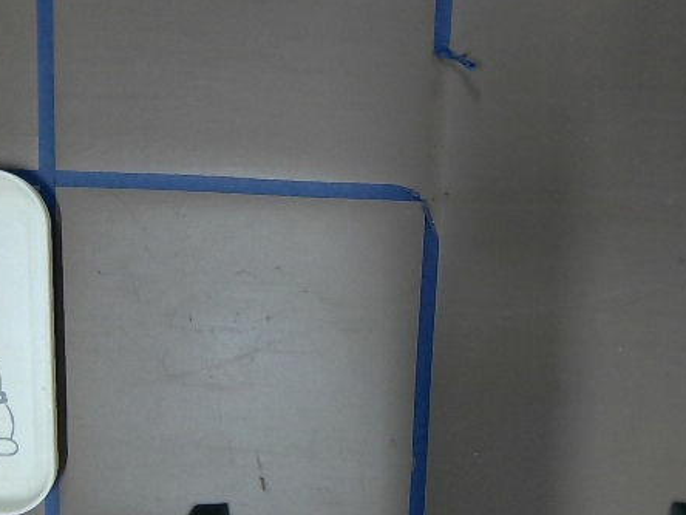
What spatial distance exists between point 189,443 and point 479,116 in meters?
0.279

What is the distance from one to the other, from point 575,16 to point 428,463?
11.62 inches

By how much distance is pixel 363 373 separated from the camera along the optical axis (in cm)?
46.1

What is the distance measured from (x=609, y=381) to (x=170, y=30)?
350 millimetres

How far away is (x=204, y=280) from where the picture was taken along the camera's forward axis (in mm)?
460

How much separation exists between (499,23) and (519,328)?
188 mm

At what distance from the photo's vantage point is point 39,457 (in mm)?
481

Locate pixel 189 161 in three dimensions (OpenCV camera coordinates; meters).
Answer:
(-0.094, -0.059, 0.451)

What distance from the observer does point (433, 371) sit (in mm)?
457

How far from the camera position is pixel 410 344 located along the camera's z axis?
456 mm

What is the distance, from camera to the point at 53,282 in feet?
1.531

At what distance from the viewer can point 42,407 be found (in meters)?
0.476

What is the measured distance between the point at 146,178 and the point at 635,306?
317 millimetres

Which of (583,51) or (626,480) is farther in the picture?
(626,480)

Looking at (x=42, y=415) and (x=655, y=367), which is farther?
(x=42, y=415)

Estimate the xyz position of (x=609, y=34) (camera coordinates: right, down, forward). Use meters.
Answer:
(0.161, -0.134, 0.422)

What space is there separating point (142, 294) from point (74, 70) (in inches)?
5.60

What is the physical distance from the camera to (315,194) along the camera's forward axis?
0.448m

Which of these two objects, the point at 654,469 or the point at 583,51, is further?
the point at 654,469

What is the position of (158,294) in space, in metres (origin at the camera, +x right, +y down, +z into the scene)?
(-0.116, 0.023, 0.463)

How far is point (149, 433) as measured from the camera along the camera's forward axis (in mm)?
476
